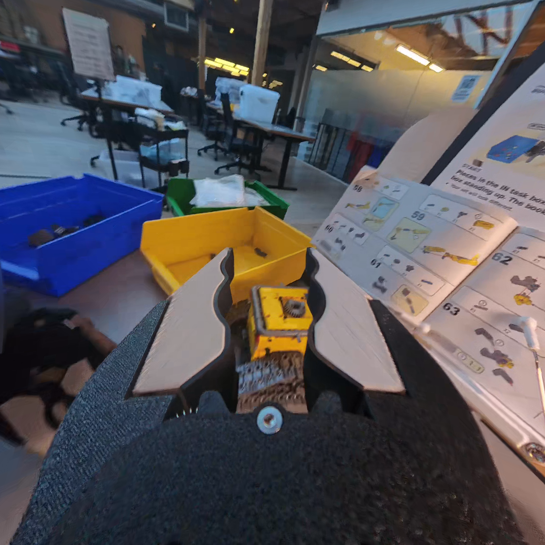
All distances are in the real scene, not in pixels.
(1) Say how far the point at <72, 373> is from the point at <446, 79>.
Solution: Straight-line distance, the point at <72, 373> to the point at <446, 79>: 496.1 centimeters.
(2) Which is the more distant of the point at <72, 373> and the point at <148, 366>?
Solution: Ranking the point at <72, 373> and the point at <148, 366> by depth, the farther comes out as the point at <72, 373>.
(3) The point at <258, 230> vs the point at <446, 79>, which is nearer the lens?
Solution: Comparing the point at <258, 230> with the point at <446, 79>, the nearer to the camera is the point at <258, 230>.
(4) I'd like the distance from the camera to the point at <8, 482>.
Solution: The distance between the lens and the point at <8, 482> is 20.8 centimeters.
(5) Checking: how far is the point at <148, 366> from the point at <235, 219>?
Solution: distance from the point at <148, 366> to the point at <235, 219> is roughly 52.2 centimeters
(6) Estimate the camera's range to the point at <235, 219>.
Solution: Along the camera's viewing axis, the point at <235, 219> is 56.1 centimeters out.
